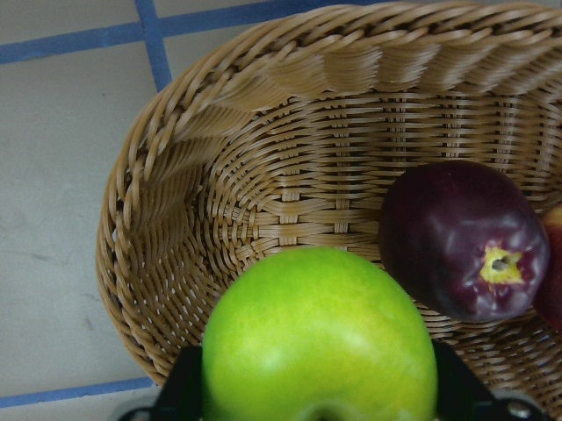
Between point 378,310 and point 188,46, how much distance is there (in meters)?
0.18

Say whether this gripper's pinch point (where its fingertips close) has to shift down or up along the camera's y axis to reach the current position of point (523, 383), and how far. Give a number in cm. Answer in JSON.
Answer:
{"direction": "down", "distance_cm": 5.8}

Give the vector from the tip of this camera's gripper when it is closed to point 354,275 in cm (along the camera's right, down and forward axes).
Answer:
(1.3, -3.5, -1.6)

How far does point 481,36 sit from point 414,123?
74mm

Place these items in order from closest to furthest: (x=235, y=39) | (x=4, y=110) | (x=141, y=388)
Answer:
(x=235, y=39) → (x=4, y=110) → (x=141, y=388)

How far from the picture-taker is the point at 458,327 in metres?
0.29

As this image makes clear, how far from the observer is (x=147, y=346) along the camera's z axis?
21.3 centimetres

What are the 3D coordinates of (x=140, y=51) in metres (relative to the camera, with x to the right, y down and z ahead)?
(-0.079, -0.089, 0.227)

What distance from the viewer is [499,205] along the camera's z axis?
0.609 feet

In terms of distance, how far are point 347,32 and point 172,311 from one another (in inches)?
6.87

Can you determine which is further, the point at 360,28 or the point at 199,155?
the point at 199,155

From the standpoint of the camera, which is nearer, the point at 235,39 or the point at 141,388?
the point at 235,39

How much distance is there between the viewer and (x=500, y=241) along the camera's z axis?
18.1 cm

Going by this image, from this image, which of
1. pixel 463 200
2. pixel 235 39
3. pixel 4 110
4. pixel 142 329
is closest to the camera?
pixel 235 39

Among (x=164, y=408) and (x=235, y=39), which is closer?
(x=164, y=408)

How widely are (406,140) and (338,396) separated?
17.0cm

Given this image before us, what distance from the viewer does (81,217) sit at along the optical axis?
0.26m

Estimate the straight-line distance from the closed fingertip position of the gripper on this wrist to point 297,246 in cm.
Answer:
10.7

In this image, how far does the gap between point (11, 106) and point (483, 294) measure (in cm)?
26.9

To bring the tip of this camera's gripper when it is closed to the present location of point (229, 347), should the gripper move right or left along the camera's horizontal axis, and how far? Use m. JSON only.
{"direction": "left", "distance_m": 0.029}

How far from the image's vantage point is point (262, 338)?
0.426 feet

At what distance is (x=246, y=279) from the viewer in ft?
0.50

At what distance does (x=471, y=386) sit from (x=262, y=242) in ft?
0.53

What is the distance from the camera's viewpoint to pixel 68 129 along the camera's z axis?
0.24 m

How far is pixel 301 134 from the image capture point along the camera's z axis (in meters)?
0.24

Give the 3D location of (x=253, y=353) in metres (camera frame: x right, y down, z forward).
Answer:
(-0.009, 0.045, 0.129)

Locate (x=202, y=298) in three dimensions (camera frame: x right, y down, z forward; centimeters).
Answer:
(-5.1, 5.6, 26.1)
